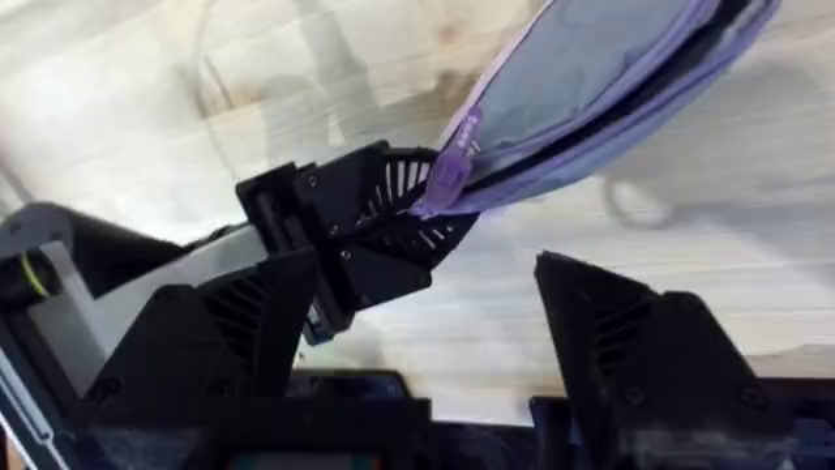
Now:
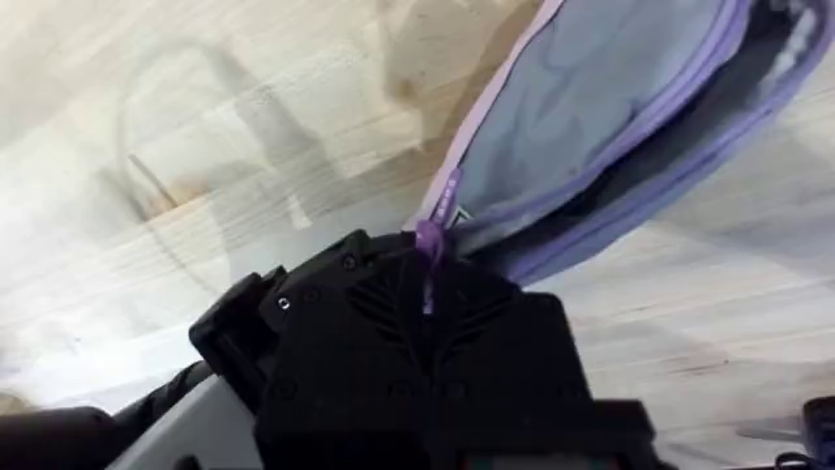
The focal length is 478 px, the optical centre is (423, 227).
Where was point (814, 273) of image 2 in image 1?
[770, 259]
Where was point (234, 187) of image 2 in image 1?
[285, 99]
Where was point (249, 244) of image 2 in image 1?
[288, 153]
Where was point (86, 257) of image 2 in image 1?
[148, 143]
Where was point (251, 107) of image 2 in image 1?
[314, 29]
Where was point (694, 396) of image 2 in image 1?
hidden
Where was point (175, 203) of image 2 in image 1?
[233, 105]
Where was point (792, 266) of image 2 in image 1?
[752, 249]
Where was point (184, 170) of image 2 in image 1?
[247, 77]
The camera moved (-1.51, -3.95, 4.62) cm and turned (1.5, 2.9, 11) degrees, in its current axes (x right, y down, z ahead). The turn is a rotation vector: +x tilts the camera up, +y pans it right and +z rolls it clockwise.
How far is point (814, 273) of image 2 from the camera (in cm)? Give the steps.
Match in image 1: (770, 259)
Lens distortion: small
Corrected for the turn = (770, 259) rotated by (-1.5, -2.9, -11) degrees = (735, 208)
Shift in x = 735 - 814 = -79 px
Pixels from centre = 735 - 423 = 312 px
Depth = (focal length * move right - pixels from centre * move ahead) / shift = (478 * (-1.51) - 312 * 4.62) / (-79) = (-721.78 - 1441.44) / (-79) = -2163.22 / (-79) = 27.4 cm
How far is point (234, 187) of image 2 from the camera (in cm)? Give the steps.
Match in image 1: (285, 99)
Lens distortion: small
Corrected for the turn = (285, 99) rotated by (-1.5, -2.9, -11) degrees = (238, 141)
Shift in y = 141 - 187 = -46 px
Pixels from centre = 141 - 227 = -86 px
Depth = (focal length * move down - pixels from centre * move ahead) / shift = (478 * (-3.95) - (-86) * 4.62) / (-46) = (-1888.1 - (-397.32)) / (-46) = -1490.78 / (-46) = 32.4 cm
